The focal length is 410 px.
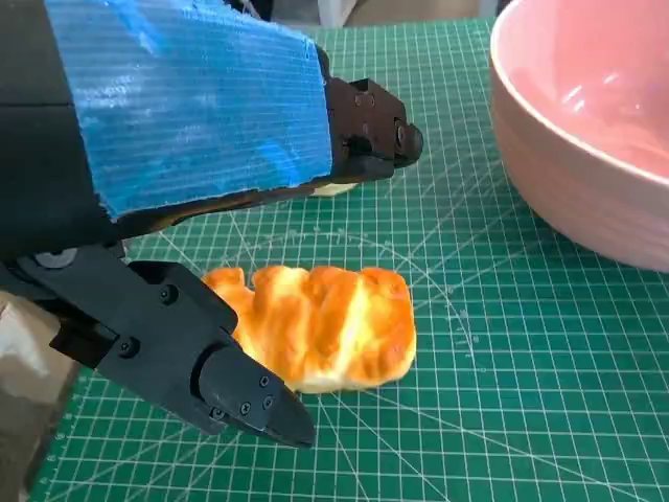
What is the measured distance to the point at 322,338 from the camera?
181mm

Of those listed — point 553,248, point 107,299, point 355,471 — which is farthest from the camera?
point 553,248

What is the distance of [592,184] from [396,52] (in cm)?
27.6

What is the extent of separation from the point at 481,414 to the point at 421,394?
0.03 meters

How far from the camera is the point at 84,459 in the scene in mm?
200

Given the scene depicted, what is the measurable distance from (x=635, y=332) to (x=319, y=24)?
170.3cm

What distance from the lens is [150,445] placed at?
0.20 metres

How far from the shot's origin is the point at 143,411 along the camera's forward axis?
0.694 feet

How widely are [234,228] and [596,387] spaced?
226mm

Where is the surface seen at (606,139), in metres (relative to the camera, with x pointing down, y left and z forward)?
(-0.076, -0.182, 0.270)

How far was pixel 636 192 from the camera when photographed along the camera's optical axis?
15.1cm

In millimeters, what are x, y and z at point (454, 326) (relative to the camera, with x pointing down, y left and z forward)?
(40, -65, 221)

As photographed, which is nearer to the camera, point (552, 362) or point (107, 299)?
point (107, 299)

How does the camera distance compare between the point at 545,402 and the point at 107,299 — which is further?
the point at 545,402

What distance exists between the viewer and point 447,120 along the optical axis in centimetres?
32.1

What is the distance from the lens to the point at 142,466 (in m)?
0.20

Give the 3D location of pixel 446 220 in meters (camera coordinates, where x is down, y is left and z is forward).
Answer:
(-0.022, -0.073, 0.264)

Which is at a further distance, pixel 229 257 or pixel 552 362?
pixel 229 257

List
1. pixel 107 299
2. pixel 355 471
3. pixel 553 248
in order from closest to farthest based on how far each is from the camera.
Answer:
pixel 107 299 < pixel 355 471 < pixel 553 248

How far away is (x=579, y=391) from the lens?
0.20 meters

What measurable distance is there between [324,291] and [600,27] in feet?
0.79

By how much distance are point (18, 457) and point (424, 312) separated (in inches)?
8.70

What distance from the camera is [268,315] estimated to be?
7.43 inches
